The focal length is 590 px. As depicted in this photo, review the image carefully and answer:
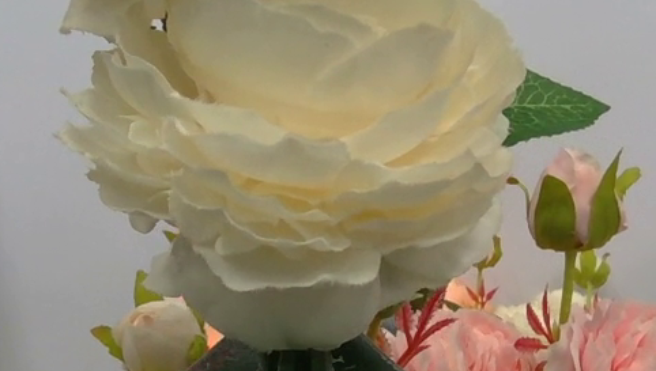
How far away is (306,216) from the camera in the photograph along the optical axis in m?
0.078

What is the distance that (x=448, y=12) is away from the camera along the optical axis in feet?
0.284

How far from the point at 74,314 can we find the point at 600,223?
0.521 m

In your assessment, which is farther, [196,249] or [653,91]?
[653,91]

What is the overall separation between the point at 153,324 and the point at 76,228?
0.447 metres

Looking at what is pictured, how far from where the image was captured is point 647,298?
0.432 metres

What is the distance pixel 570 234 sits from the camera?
16.7cm

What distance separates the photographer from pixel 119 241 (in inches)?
22.01

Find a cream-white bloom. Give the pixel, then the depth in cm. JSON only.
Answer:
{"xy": [287, 139], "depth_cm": 7.7}

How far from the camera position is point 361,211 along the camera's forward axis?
0.265ft

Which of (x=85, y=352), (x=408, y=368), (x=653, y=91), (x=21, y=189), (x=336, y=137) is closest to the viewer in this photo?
(x=336, y=137)

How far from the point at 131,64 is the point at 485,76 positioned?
0.174ft

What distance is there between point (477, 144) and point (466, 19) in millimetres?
19

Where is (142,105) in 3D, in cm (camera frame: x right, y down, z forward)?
(-2.7, -1.2, 8.5)

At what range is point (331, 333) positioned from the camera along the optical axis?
0.090 metres

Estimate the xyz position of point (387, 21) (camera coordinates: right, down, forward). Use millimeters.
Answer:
(9, -24, 86)

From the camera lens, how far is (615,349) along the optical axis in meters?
0.164

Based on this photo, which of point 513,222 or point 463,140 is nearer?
point 463,140
